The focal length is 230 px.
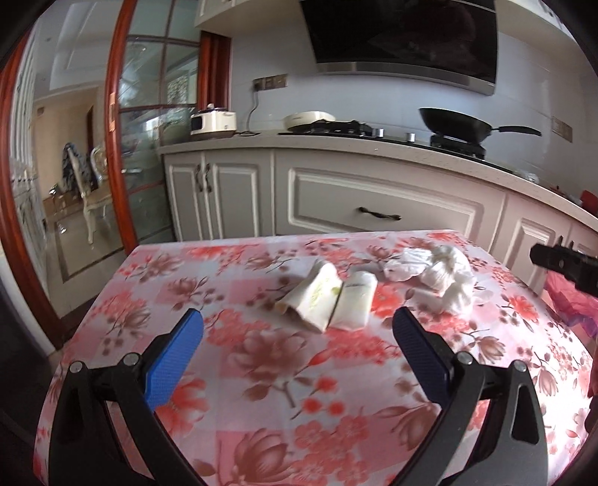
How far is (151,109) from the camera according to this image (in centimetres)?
103.1

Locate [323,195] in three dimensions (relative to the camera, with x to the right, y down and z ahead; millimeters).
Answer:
(80, -160, 721)

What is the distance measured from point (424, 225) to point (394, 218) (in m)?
0.10

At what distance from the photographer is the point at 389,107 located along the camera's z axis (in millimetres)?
942

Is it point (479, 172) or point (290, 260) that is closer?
point (290, 260)

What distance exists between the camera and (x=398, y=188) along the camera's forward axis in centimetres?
59.5

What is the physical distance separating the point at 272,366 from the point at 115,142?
4.370ft

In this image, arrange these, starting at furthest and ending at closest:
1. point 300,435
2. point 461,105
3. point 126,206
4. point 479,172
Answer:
point 126,206, point 461,105, point 479,172, point 300,435

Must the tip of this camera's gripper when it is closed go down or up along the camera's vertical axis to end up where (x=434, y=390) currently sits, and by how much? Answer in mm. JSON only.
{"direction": "down", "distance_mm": 21}

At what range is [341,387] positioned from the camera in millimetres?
185

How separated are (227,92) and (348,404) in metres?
1.78

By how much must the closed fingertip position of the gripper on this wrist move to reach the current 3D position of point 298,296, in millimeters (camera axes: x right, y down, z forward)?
(1, 20, 118)

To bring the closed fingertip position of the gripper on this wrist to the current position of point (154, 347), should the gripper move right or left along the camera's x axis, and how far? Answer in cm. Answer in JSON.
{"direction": "left", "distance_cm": 5.8}

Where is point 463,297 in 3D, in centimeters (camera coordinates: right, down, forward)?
(22.0, 6.8, 24.4)

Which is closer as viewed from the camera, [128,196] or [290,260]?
[290,260]

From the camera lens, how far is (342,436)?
0.457 ft

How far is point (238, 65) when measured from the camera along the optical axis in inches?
47.91

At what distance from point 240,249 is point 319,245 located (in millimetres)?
149

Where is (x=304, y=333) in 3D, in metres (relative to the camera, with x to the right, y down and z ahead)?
(0.008, 0.099, 0.249)

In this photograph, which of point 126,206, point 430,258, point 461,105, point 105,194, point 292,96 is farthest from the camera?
point 105,194

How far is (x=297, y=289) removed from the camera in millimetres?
261

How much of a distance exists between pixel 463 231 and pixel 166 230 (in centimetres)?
170.1

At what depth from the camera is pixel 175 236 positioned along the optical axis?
4.534ft

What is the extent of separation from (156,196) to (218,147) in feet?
2.66

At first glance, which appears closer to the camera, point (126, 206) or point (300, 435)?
point (300, 435)

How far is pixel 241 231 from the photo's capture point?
97.8cm

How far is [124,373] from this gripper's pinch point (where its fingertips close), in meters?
0.10
